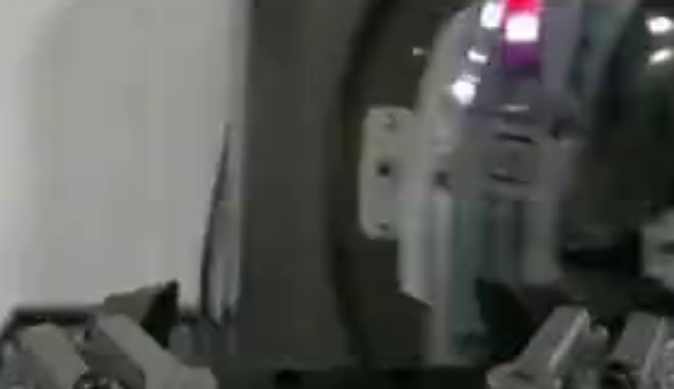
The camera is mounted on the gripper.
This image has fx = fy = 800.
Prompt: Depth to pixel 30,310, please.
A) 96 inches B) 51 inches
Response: B

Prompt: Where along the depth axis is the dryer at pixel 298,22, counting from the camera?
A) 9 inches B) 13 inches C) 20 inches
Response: C

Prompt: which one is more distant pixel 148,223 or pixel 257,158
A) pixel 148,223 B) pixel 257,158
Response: A

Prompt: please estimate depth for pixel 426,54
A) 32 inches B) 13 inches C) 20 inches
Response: C

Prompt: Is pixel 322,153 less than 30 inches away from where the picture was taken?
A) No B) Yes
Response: B

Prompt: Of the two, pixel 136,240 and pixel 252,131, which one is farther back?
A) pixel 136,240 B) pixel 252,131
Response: A

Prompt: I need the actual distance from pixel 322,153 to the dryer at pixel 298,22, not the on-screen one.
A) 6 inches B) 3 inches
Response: B

